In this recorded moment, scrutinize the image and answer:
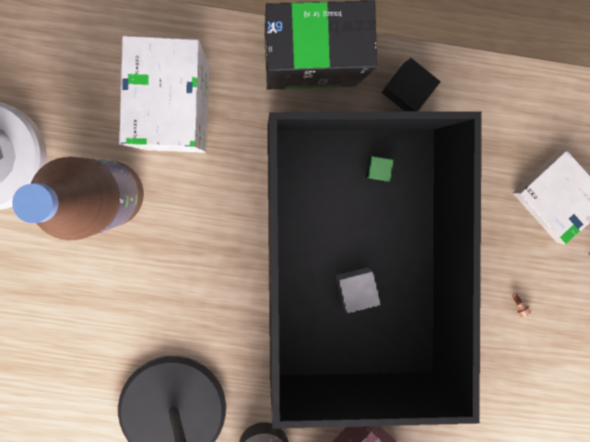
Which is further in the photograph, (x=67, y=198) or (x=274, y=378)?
(x=274, y=378)

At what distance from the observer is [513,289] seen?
897mm

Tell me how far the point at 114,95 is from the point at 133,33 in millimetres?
73

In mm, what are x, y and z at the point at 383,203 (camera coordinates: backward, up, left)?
(-880, 21, -104)

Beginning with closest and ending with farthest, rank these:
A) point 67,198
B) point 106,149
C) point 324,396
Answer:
point 67,198 → point 324,396 → point 106,149

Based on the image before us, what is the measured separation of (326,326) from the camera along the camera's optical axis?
88.5 cm

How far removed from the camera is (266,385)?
2.917 feet

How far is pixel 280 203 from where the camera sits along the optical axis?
874 mm

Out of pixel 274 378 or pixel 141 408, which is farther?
pixel 141 408

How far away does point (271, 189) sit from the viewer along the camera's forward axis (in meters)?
0.706

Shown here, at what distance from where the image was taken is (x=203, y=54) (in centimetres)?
76.4

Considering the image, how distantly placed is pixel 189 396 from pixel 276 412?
182 millimetres

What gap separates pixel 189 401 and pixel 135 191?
252 mm

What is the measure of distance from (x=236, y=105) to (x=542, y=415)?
1.704ft

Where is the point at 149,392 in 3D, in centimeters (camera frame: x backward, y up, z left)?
(-86.5, -19.7, 16.6)

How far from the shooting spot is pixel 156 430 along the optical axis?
0.868 meters

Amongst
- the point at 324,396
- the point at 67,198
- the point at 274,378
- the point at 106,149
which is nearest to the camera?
the point at 67,198

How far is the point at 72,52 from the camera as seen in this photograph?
0.855 metres

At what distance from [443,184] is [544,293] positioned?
19.5cm

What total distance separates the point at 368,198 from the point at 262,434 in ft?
0.967

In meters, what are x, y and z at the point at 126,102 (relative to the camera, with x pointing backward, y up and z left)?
(-0.699, 0.110, 0.156)

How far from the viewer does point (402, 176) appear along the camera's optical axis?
0.879 meters

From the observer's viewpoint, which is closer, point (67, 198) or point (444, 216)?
point (67, 198)
